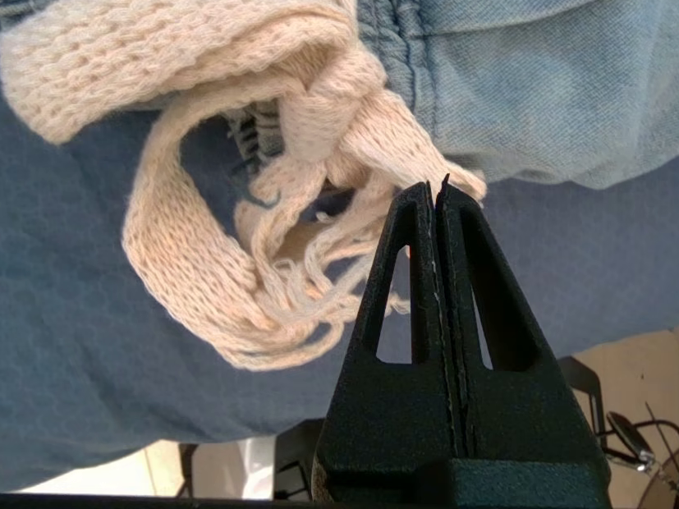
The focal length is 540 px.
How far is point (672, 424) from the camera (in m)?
1.049
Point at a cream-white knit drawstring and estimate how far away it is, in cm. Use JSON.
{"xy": [157, 31], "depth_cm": 9.6}
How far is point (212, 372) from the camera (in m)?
0.205
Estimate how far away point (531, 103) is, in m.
0.158
